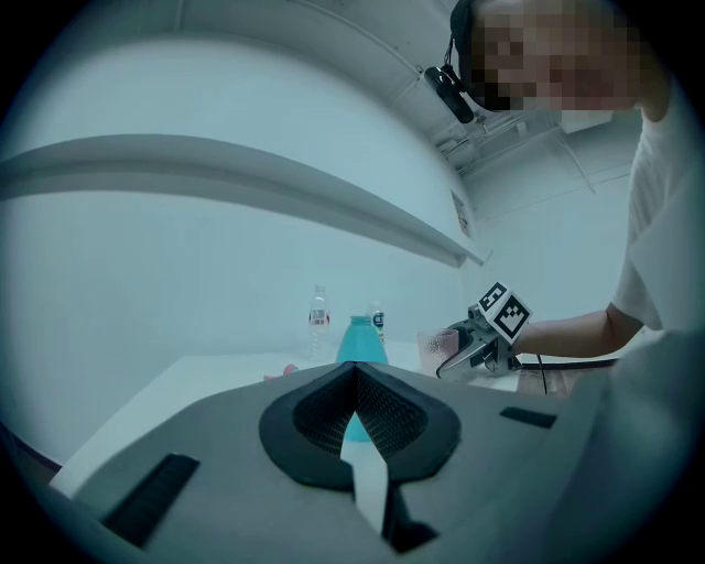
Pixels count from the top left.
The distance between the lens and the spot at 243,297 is 531 millimeters.
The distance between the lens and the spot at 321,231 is 757 millimeters.
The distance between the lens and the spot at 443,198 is 1396 millimeters.
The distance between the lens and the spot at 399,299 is 1004 millimeters.
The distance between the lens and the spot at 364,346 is 177 millimeters.
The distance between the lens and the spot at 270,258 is 606 millimeters.
